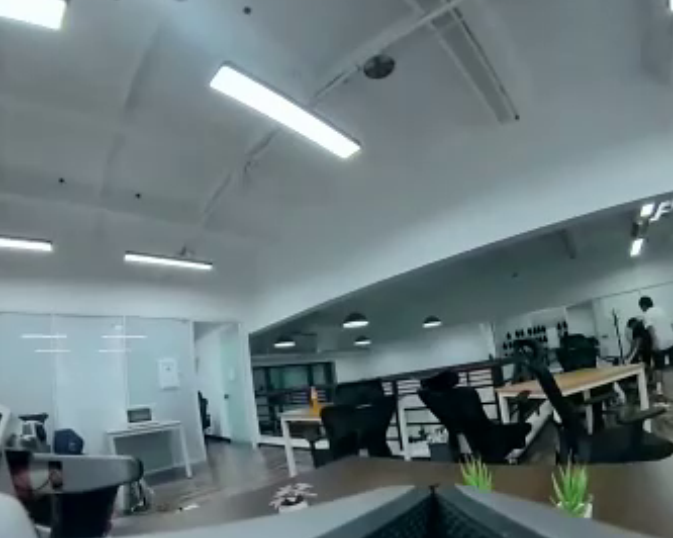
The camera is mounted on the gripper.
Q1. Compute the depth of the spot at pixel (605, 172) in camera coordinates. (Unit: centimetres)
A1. 190.6 cm

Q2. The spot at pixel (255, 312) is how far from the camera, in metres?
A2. 5.572 m

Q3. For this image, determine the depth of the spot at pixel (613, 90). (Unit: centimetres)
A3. 191.7 cm

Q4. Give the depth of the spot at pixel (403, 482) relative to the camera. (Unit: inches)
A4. 24.8 in

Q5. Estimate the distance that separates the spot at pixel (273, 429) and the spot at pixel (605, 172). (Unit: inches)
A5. 247.2 in

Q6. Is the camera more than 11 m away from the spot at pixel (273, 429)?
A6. nope

